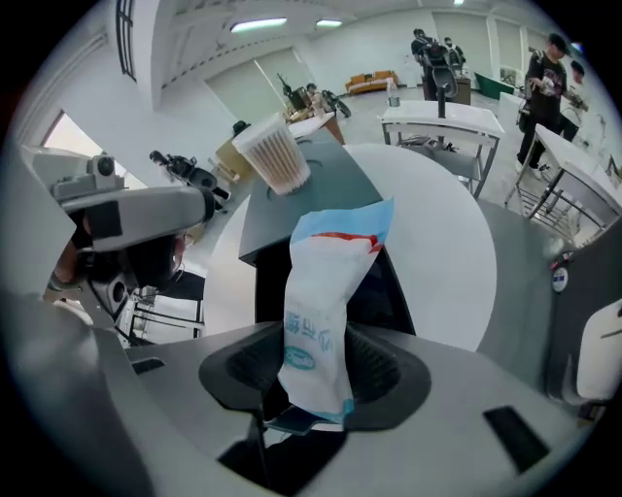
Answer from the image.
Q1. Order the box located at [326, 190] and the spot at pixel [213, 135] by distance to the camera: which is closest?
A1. the box located at [326, 190]

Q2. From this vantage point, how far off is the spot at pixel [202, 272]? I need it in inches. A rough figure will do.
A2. 78in

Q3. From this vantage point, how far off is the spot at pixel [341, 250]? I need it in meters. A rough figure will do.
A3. 0.10m

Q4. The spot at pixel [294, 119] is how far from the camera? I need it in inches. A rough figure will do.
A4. 129in

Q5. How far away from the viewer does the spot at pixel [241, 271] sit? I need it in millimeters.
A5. 255mm

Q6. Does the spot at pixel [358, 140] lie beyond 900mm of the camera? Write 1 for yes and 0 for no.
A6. 1

